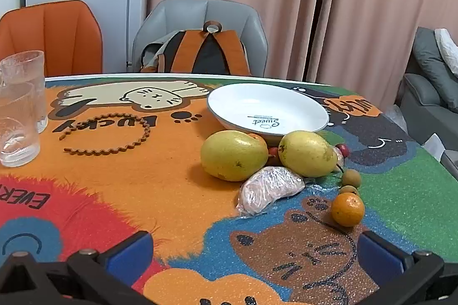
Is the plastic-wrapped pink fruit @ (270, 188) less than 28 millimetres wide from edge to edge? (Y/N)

N

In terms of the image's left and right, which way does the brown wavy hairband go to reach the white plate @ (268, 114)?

Right

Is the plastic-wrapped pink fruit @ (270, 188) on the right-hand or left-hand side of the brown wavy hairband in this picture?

Right

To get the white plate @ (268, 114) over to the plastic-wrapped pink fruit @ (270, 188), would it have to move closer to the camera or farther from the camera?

Closer

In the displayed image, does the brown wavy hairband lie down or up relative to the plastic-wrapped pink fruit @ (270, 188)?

Up

